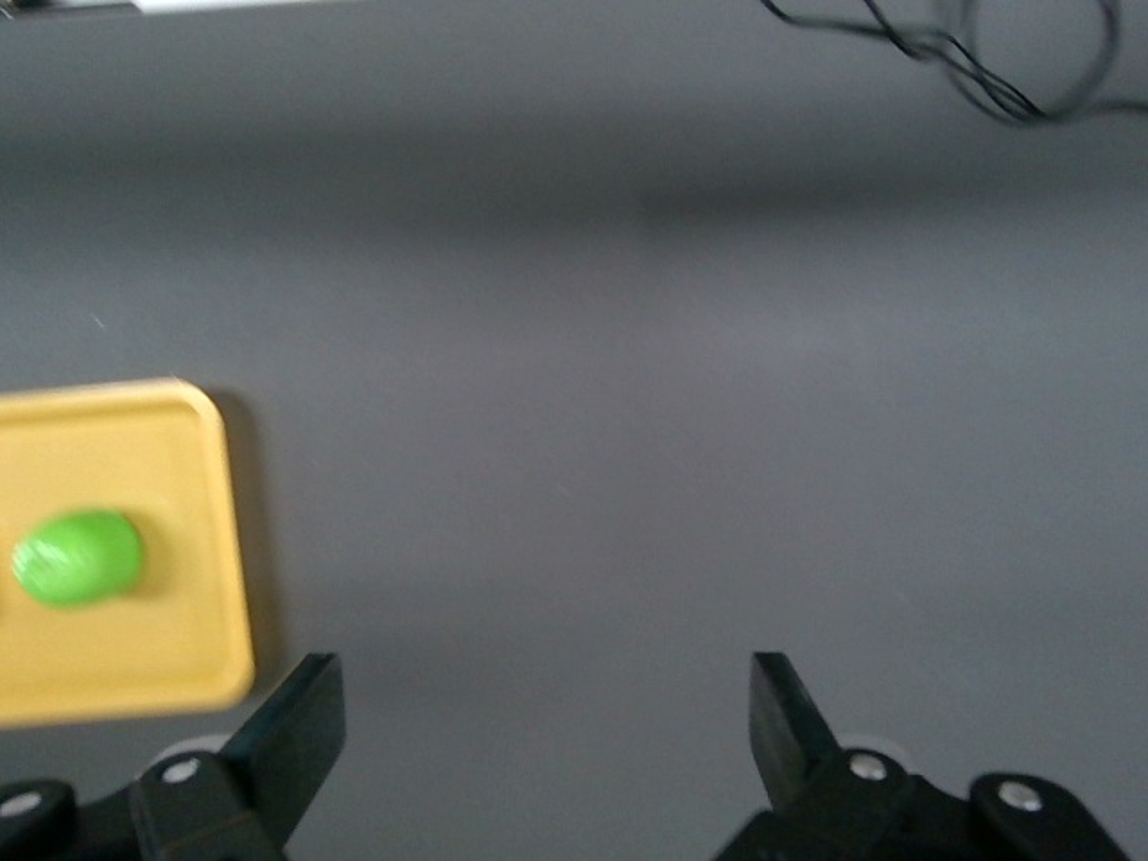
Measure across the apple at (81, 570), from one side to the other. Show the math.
Physical span ≈ 7.2 cm
Edges: (66, 514), (90, 602)
Span in pixels = √((90 - 66)² + (602 - 514)²) = 91 px
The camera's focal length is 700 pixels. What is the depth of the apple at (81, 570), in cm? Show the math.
Distance from the camera = focal length × physical span / span in pixels = 700 × 7.2 / 91 = 55.4 cm
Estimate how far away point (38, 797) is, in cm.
9.8
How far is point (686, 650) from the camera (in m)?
0.584
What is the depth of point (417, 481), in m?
0.578
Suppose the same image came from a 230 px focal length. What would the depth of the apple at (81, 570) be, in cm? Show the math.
Distance from the camera = focal length × physical span / span in pixels = 230 × 7.2 / 91 = 18.2 cm
